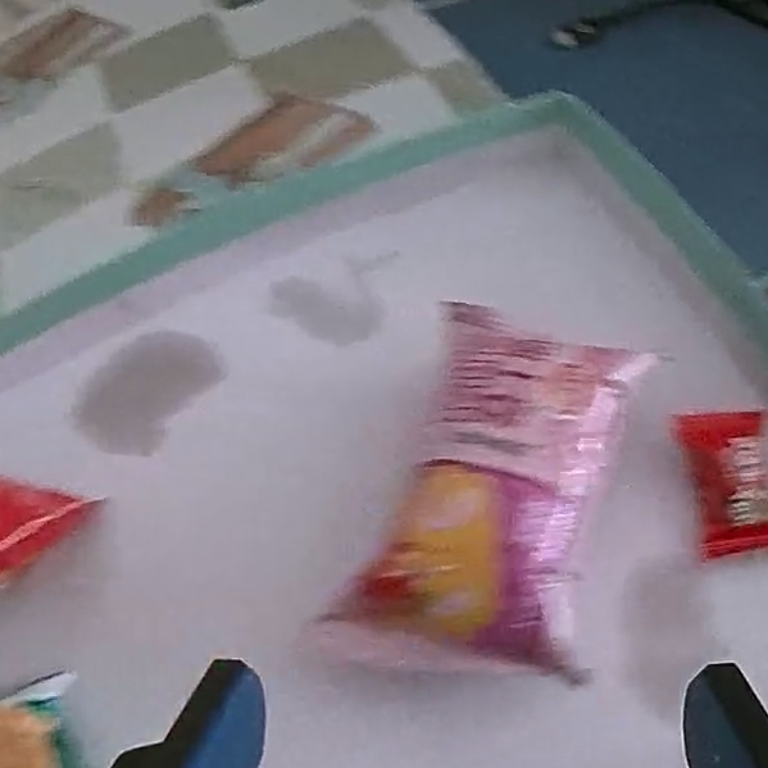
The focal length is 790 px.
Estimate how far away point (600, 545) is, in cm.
21.7
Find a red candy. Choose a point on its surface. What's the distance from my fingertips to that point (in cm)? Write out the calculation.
Where the fingertips would meet: pixel (473, 681), depth ≈ 12.9 cm
Red candy: pixel (726, 442), depth ≈ 21.2 cm
Ahead = object depth - fingertip depth = 21.2 - 12.9 = 8.3 cm
Right of the fingertips ≈ 7.1 cm
Down from the fingertips ≈ -4.2 cm
Straight-line distance = √(ahead² + right² + down²) = √(8.3² + 7.1² + (-4.2)²) = 11.7 cm
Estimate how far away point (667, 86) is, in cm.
31.3
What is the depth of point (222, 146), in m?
0.299
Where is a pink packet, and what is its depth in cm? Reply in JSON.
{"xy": [469, 587], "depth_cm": 17.6}
